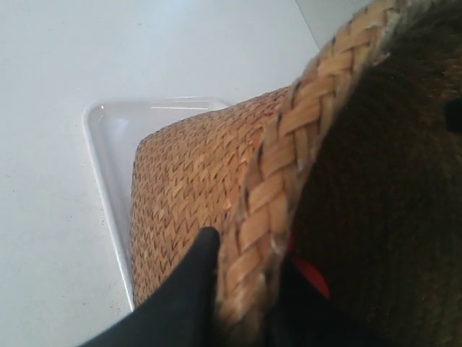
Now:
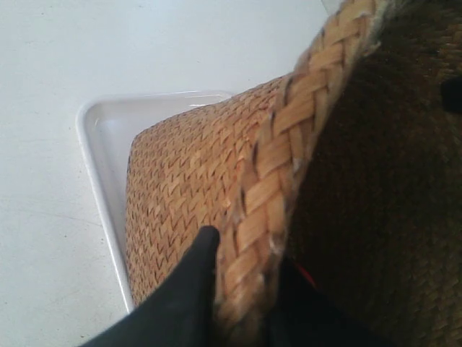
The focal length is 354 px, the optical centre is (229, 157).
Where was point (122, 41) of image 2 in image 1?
[123, 53]
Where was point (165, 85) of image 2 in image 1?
[161, 92]
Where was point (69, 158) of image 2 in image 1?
[75, 151]
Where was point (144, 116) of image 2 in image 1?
[141, 117]
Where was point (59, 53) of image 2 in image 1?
[68, 62]
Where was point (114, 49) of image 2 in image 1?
[116, 59]
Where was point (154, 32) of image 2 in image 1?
[152, 45]
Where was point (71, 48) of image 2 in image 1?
[78, 57]
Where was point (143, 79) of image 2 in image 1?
[141, 86]
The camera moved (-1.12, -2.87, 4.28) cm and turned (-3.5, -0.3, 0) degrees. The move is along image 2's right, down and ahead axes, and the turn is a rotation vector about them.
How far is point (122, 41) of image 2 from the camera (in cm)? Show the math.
Match in image 1: (123, 53)
Lens distortion: small
Without the rotation = (123, 53) rotated by (3.5, 0.3, 0) degrees = (123, 29)
Disparity in y = 29 - 41 = -12 px
Pixels from centre = 29 - 157 = -128 px
Depth = (focal length * move down - pixels from centre * move ahead) / disparity = (354 * (-2.87) - (-128) * 4.28) / (-12) = (-1015.98 - (-547.84)) / (-12) = -468.14 / (-12) = 39.0 cm
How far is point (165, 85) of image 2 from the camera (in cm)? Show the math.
Match in image 1: (161, 92)
Lens distortion: small
Without the rotation = (161, 92) rotated by (3.5, 0.3, 0) degrees = (162, 69)
Disparity in y = 69 - 85 = -16 px
Pixels from centre = 69 - 157 = -88 px
Depth = (focal length * move down - pixels from centre * move ahead) / disparity = (354 * (-2.87) - (-88) * 4.28) / (-16) = (-1015.98 - (-376.64)) / (-16) = -639.34 / (-16) = 40.0 cm
